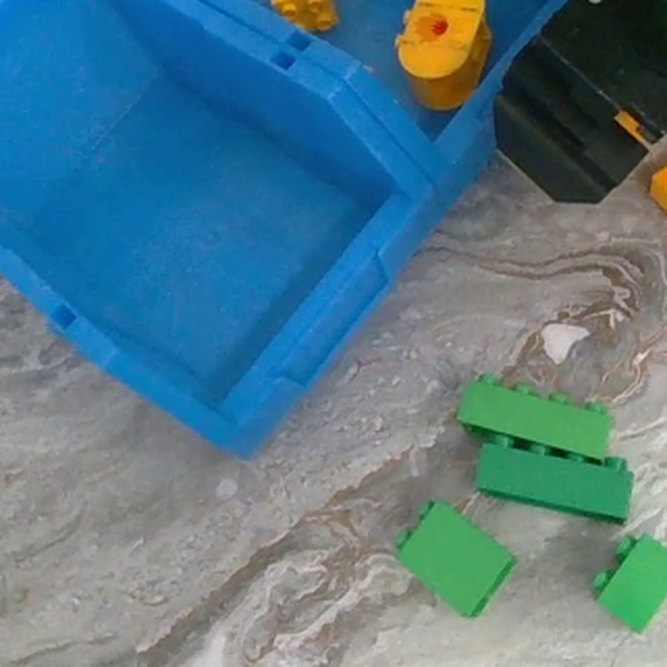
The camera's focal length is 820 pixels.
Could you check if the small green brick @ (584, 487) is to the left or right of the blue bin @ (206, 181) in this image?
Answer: right
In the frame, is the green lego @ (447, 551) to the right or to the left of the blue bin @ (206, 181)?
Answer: right
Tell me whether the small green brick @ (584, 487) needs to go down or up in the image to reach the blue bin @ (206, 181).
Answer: up
